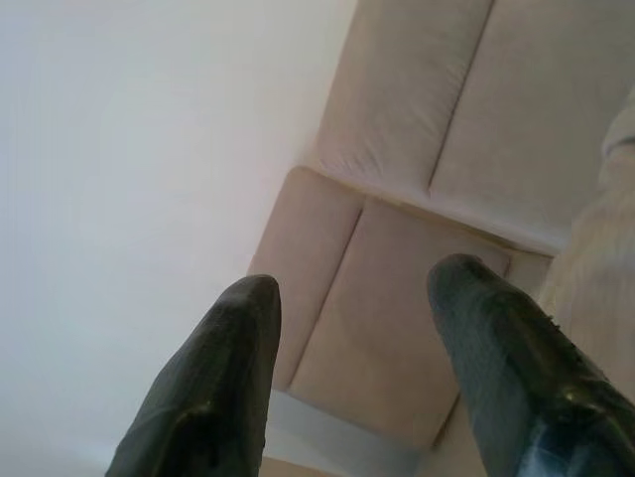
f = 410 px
Q: How much distance separates the camera from the point at <133, 74>? In mm, please. Roughly is fine. Use a full sentence.
A: The point at <133, 74> lies at roughly 886 mm from the camera.
Q: In this picture, how far from the camera is the point at <463, 169>? In mm, please. Roughly is fine. Use a full sentence.
A: The point at <463, 169> has a depth from the camera of 679 mm.
Q: Which has the lower depth value, the point at <98, 164> or the point at <470, 380>? Use a full sentence.
A: Of the point at <98, 164> and the point at <470, 380>, the shallower in depth is the point at <470, 380>.
Q: depth of the point at <318, 17>
In mm, please. Roughly is fine. Use a full sentence.
A: Seen from the camera, the point at <318, 17> lies at a depth of 911 mm.
Q: How far into the scene is the point at <378, 266>, counting from the camera? In mm, please. Roughly is fine. Use a full sentence.
A: The point at <378, 266> has a depth from the camera of 925 mm.
Q: Say how far the point at <470, 380> is from the point at <318, 17>. In mm, please. Roughly is fine. Use a full sentence.
A: The direct distance between the point at <470, 380> and the point at <318, 17> works out to 987 mm.
Q: Checking: how far is the point at <133, 74> from the point at <463, 169>? In mm, please. Roughly is fine. Use a full sentence.
A: The real-world distance between the point at <133, 74> and the point at <463, 169> is approximately 728 mm.
Q: If I'm looking through this camera, how far away is the point at <349, 343>? In mm, please. Roughly is fine. Use a full sentence.
A: The photo places the point at <349, 343> at a depth of 931 mm.
